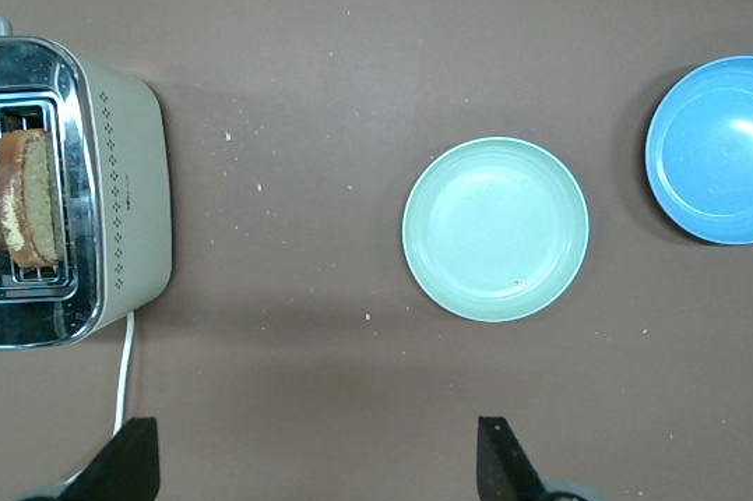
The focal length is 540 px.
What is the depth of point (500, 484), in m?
0.125
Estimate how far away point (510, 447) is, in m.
0.129
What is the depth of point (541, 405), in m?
0.613
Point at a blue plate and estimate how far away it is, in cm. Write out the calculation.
Pixel: (720, 151)
Edge pixels: (720, 59), (720, 243)
Span in pixels = 243 - 59 = 184 px
True span ≈ 19.5 cm
Distance = focal length * true span / span in pixels = 540 * 19.5 / 184 = 57.2 cm
